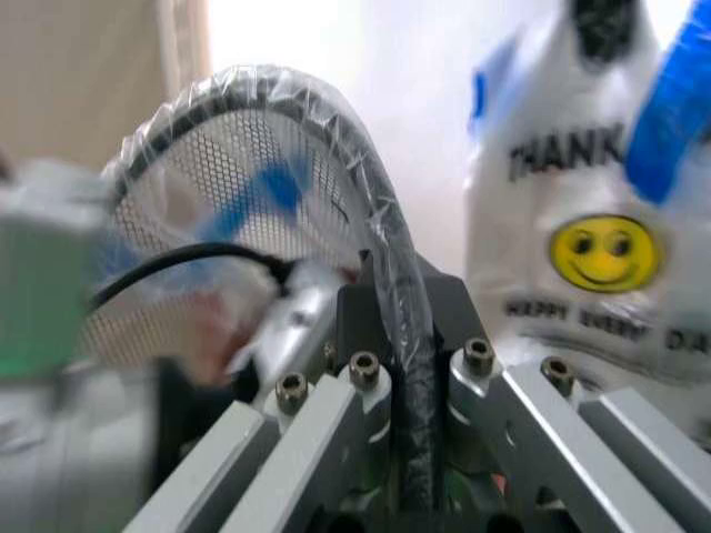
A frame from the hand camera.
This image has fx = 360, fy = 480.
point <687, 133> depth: 29.5 centimeters.
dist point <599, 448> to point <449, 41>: 48.8 centimeters.
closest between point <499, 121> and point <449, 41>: Point <499, 121>.
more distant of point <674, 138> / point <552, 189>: Point <552, 189>.
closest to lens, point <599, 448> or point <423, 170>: Point <599, 448>.
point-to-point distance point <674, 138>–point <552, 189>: 11.6 centimeters.
